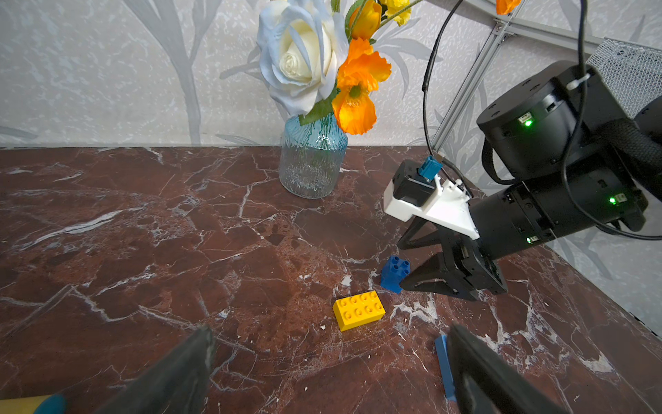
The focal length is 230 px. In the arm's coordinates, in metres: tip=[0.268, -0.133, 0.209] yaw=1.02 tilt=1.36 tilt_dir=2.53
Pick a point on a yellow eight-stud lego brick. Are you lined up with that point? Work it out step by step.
Yellow eight-stud lego brick: at (359, 309)
Spot straight below the gripper: below the image
Gap right in the image ~ 0.088 m
Gap up in the image ~ 0.115 m
Image right, in the arm's axes = (cos(yaw), sin(yaw)) = (cos(1.02), sin(1.02)) = (0.523, 0.852)
Image up, in the arm's axes = (-sin(yaw), cos(yaw)) = (-0.852, 0.523)
Move = gap right * image right + gap up * image up = 0.088 * (0.523, 0.852) + 0.115 * (-0.852, 0.523) = (-0.052, 0.135) m
Target = tip + move = (0.268, -0.133) + (-0.052, 0.135) = (0.216, 0.002) m
Length of the move = sqrt((-0.052)**2 + 0.135**2) = 0.145 m
Lined up (within 0.02 m)? 0.145 >= 0.02, so no
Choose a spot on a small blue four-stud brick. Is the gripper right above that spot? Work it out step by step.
Small blue four-stud brick: at (393, 273)
Spot straight below the gripper: below the image
Gap right in the image ~ 0.141 m
Gap up in the image ~ 0.165 m
Image right, in the arm's axes = (cos(yaw), sin(yaw)) = (cos(1.02), sin(1.02)) = (0.523, 0.852)
Image up, in the arm's axes = (-sin(yaw), cos(yaw)) = (-0.852, 0.523)
Move = gap right * image right + gap up * image up = 0.141 * (0.523, 0.852) + 0.165 * (-0.852, 0.523) = (-0.067, 0.206) m
Target = tip + move = (0.268, -0.133) + (-0.067, 0.206) = (0.201, 0.073) m
Length of the move = sqrt((-0.067)**2 + 0.206**2) = 0.217 m
Lined up (within 0.02 m)? 0.217 >= 0.02, so no
